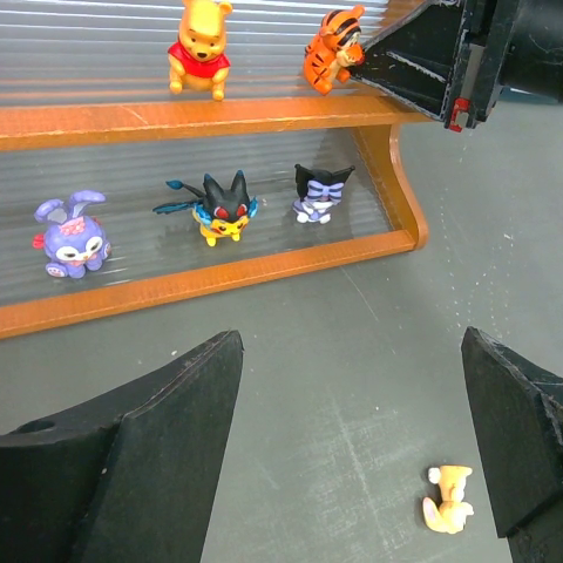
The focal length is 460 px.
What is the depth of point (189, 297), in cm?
35.3
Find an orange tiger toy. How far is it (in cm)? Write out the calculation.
Location: (334, 49)
Endpoints: (305, 48), (362, 50)
Size in the image = √((362 − 305)² + (50 − 48)²) = 57 px
True size ≈ 3.4 cm
Distance = focal length × true size ÷ size in the image = 460 × 3.4 ÷ 57 = 27.4 cm
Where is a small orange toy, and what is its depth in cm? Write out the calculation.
Location: (198, 63)
Endpoints: (170, 48), (223, 50)
Size in the image = √((223 − 170)² + (50 − 48)²) = 53 px
True size ≈ 2.8 cm
Distance = focal length × true size ÷ size in the image = 460 × 2.8 ÷ 53 = 24.3 cm
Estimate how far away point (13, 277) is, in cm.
32.3
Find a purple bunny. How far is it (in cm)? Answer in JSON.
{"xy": [74, 241], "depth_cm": 28.7}
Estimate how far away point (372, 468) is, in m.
0.362
